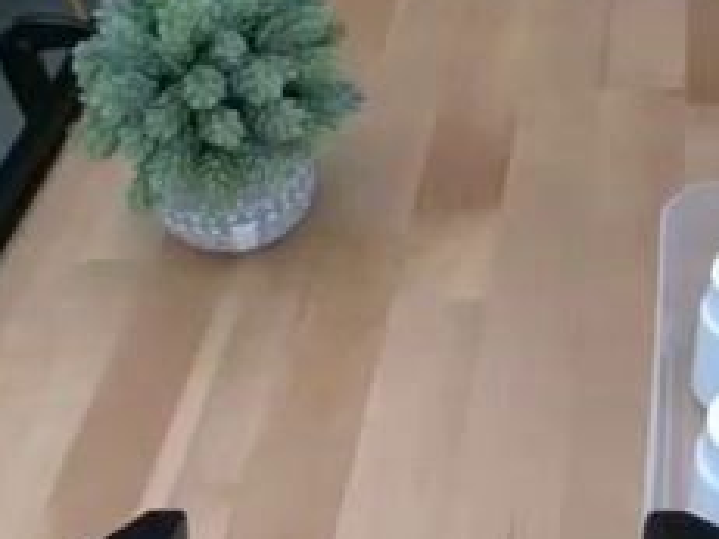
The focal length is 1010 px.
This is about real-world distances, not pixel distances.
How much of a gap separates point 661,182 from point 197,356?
0.27 m

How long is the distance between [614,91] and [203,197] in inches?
10.76

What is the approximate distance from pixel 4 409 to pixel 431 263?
0.24 metres

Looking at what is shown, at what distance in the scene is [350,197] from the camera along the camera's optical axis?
60.5 centimetres

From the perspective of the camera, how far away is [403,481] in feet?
1.49

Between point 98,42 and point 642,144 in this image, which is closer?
point 98,42

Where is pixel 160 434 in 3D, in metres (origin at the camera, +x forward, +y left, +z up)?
(0.494, 0.101, -0.083)

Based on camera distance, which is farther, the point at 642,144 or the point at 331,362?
the point at 642,144

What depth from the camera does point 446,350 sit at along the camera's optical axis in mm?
508

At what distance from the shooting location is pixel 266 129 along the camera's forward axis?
0.50 m

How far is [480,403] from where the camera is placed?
482 millimetres

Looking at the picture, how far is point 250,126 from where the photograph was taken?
50.6 cm

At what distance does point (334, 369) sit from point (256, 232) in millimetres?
99

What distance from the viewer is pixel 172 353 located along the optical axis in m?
0.53

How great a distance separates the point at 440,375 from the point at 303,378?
0.07 metres

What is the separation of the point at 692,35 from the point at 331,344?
0.33 meters

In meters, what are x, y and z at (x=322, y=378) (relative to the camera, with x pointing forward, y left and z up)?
(0.507, 0.020, -0.056)

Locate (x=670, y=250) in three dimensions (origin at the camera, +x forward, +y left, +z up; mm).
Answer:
(536, -160, 8)

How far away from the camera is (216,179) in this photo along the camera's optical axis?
51.1 cm

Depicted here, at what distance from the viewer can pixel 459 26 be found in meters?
0.72
